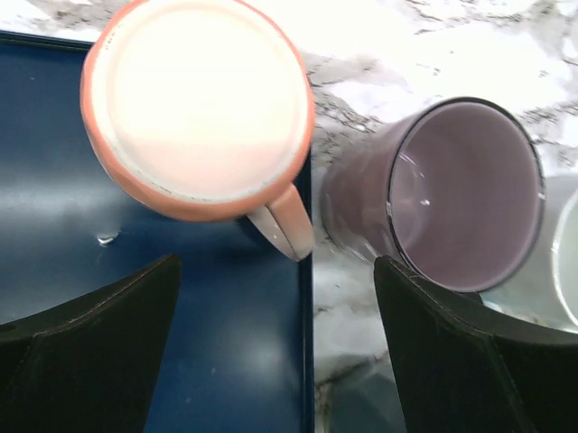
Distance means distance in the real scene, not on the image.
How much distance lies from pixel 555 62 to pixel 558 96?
27 mm

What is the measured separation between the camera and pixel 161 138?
11.6 cm

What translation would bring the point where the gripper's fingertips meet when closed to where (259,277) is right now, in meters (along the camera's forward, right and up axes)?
(0.069, -0.013, -0.016)

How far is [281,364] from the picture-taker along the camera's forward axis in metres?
0.22

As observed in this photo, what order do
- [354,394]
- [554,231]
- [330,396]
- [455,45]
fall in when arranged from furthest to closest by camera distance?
[455,45] → [330,396] → [354,394] → [554,231]

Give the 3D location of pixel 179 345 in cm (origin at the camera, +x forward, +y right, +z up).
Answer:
(20.6, -6.6, -7.3)

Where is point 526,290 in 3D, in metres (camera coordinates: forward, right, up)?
(0.189, 0.127, -0.037)

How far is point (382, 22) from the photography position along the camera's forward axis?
0.24 meters

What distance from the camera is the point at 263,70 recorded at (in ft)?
0.41

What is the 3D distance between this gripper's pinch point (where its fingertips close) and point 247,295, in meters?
0.07

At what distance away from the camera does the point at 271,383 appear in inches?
8.74

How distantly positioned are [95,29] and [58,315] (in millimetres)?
169

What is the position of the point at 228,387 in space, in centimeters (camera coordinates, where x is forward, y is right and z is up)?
(21.5, -3.8, -10.2)

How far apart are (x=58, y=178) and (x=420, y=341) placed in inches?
7.49

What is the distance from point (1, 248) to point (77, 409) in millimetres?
144

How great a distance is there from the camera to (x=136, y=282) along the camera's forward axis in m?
0.11

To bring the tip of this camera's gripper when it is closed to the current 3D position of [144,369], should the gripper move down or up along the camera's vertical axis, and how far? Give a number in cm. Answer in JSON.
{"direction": "down", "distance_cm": 2.9}

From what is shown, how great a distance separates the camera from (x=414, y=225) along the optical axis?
9.26 inches

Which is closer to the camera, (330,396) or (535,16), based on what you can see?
(330,396)

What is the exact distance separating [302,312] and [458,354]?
15.6 centimetres

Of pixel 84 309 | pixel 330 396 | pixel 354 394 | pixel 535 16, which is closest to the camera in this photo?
pixel 84 309

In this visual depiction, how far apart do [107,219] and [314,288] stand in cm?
13.0

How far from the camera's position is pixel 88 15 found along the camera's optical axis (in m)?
0.19

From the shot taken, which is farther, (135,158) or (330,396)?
(330,396)

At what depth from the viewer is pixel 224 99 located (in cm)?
12.2

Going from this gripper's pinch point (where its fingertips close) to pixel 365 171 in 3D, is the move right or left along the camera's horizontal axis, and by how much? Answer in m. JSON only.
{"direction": "right", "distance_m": 0.041}
